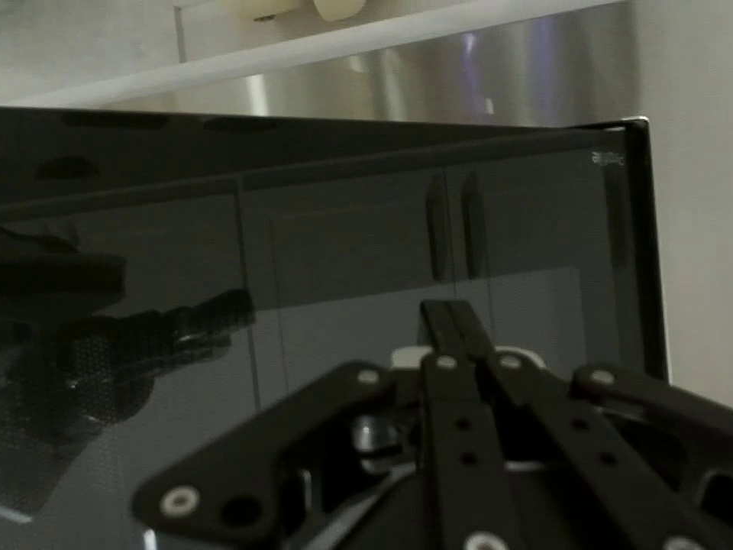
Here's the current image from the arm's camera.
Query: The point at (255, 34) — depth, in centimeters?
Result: 106.6 cm
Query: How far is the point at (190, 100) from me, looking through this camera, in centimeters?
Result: 44.3 cm
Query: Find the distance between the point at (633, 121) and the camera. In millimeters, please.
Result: 371 mm
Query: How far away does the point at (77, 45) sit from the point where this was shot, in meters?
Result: 1.163 m
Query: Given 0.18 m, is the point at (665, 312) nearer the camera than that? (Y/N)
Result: N
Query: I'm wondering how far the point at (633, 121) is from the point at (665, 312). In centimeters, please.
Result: 13.0 cm
